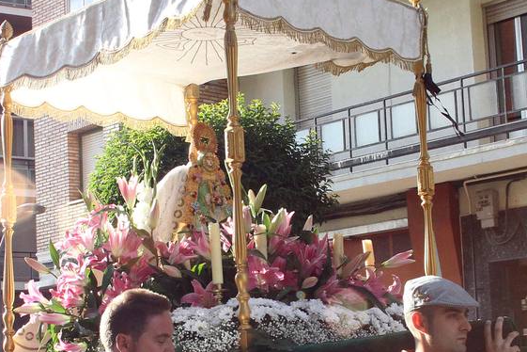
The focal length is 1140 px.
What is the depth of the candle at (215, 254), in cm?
574.4
